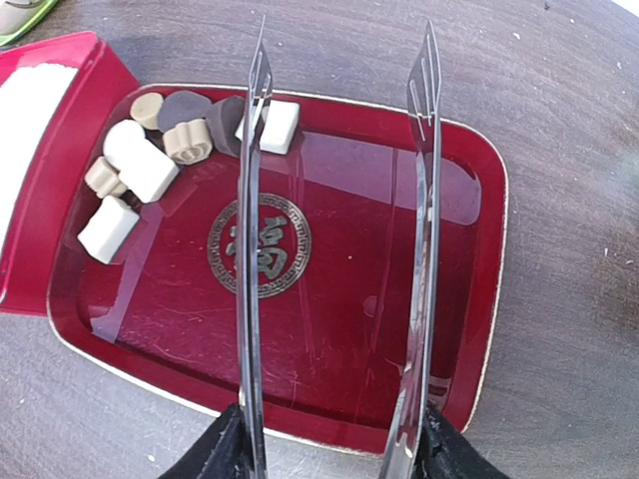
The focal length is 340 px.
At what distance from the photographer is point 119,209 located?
168 millimetres

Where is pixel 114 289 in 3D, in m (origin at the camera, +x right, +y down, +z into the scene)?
(-0.123, 0.031, 0.171)

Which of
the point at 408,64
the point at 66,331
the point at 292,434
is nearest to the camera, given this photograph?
the point at 292,434

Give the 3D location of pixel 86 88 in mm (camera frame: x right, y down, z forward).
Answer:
(-141, -88, 153)

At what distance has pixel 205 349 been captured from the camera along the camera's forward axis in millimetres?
161

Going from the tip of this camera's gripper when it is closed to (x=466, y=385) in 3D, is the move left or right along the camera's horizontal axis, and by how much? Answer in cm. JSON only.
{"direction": "right", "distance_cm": 6.5}

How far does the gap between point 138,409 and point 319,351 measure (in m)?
0.112

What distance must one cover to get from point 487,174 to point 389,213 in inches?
2.30

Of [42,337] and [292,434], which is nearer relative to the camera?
[292,434]

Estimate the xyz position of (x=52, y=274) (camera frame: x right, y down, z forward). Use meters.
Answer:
(-0.162, 0.023, 0.156)

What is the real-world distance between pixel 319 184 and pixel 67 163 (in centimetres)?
15.1

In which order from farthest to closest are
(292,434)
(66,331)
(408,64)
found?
(408,64) → (66,331) → (292,434)

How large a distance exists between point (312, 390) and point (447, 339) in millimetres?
71

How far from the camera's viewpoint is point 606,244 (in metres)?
0.161

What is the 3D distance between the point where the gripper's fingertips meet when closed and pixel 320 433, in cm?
5.6

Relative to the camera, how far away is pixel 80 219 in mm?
170

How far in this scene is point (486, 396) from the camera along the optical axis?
0.148 metres

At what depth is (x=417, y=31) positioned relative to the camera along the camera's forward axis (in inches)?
8.08

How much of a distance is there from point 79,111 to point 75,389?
17.1 centimetres

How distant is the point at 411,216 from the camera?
0.171 metres

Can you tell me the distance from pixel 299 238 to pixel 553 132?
0.585 feet

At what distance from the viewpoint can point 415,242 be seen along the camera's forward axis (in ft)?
0.543

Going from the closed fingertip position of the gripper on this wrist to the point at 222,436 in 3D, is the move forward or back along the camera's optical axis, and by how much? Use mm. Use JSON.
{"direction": "back", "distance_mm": 22}

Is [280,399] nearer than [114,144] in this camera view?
Yes

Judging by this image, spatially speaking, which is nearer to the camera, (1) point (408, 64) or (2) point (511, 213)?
(2) point (511, 213)

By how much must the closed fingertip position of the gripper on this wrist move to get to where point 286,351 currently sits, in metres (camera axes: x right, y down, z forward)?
(-0.020, 0.001, 0.066)

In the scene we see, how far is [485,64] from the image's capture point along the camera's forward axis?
19.6 cm
